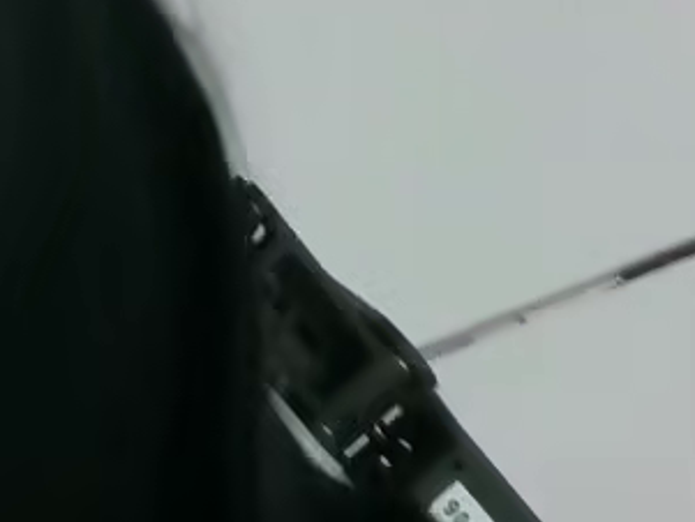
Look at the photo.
Question: Tell me the distance from the camera to the surface at 398,158. (in cm) A rough figure will do.
Answer: It's 72 centimetres away.

Question: Tell me the distance from the viewpoint to the surface at 340,162. (in cm) A rough figure will do.
Answer: About 72 centimetres.

Question: Can you tell how far the surface at 347,8 is from the camera? (in cm) A rough figure will do.
Answer: Roughly 73 centimetres.

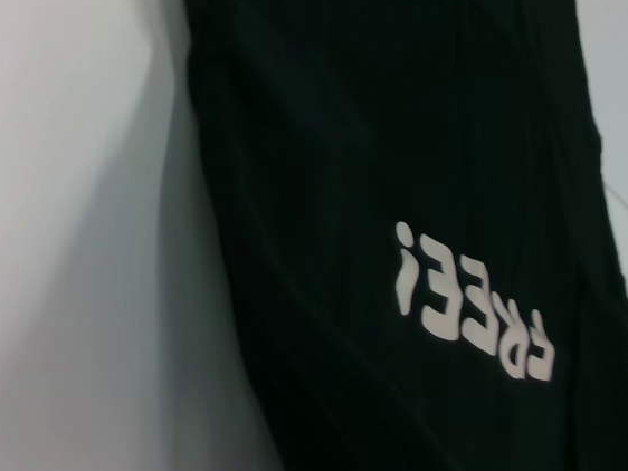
Question: Tell me the distance from the camera to the surface at 152,255. (in cm) A rough figure will do.
Answer: It's 21 centimetres away.

Question: Tell me the distance from the viewpoint to the shirt at pixel 395,137. (in cm) A rough figure will do.
Answer: About 35 centimetres.

Question: Can you tell how far the surface at 415,304 is from the camera? (in cm) A rough figure will do.
Answer: Roughly 32 centimetres.

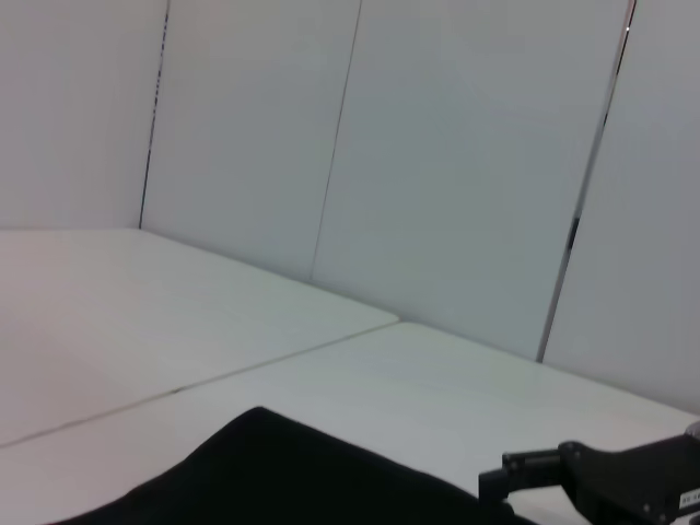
Question: Tell me the distance from the camera to the pale panelled wall at pixel 459,163. (in cm) A rough figure will do.
Answer: It's 93 centimetres away.

Question: Tell me the distance from the viewpoint to the surface at 149,263. (in cm) A rough figure will do.
Answer: About 101 centimetres.

Question: Can you tell how far the shirt at pixel 286,482 is from the camera? (in cm) A rough figure will do.
Answer: Roughly 45 centimetres.

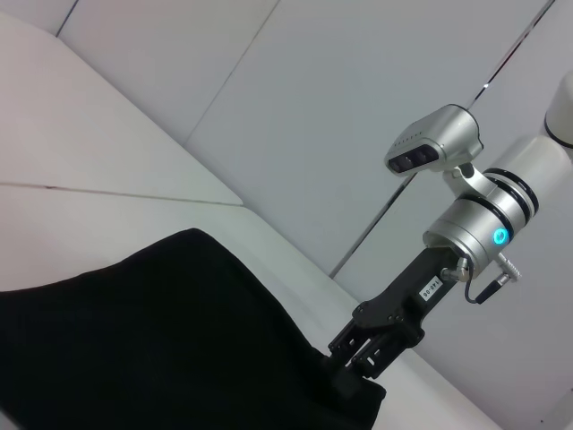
Question: Tell me the distance from the camera to the shirt at pixel 134,339. (in cm) A rough figure will do.
Answer: It's 40 centimetres away.

Question: Tell me the distance from the viewpoint to the surface at 49,235. (in cm) A rough figure will do.
Answer: About 47 centimetres.

Question: Can you tell how far the surface at 177,66 is from the camera? (in cm) A rough figure will do.
Answer: Roughly 104 centimetres.

